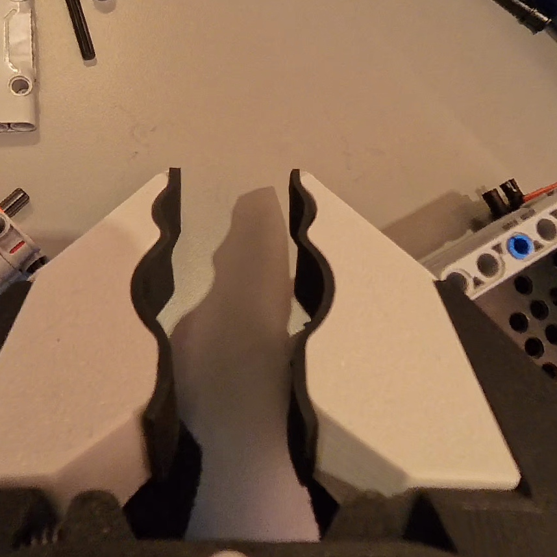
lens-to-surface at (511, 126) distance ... 19.9cm.
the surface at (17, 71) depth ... 14.8cm.
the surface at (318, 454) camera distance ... 7.7cm.
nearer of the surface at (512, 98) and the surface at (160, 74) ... The surface at (160, 74).
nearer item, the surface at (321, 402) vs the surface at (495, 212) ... The surface at (321, 402).
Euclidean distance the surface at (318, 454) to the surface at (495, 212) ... 13.5cm.
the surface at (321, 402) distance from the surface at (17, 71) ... 13.8cm.
